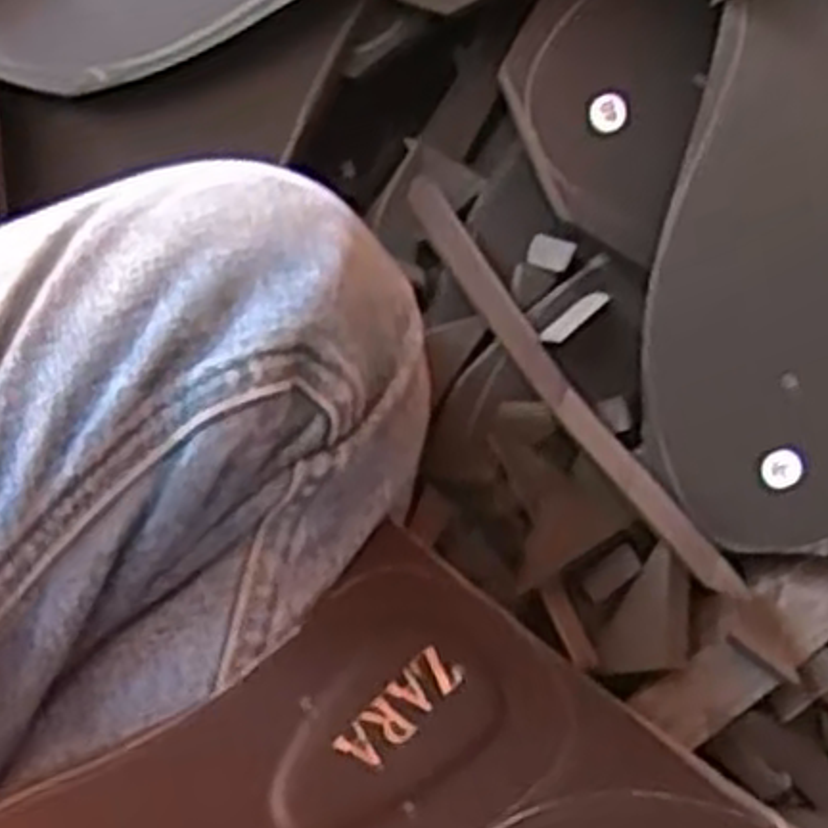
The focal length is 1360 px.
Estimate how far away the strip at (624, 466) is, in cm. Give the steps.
Edges: (406, 190), (795, 681)
Real size ≈ 18.7 cm
Apparent size = √((795 - 406)² + (681 - 190)²) = 626 px
Distance from the camera = focal length × real size / apparent size = 1360 × 18.7 / 626 = 40.6 cm
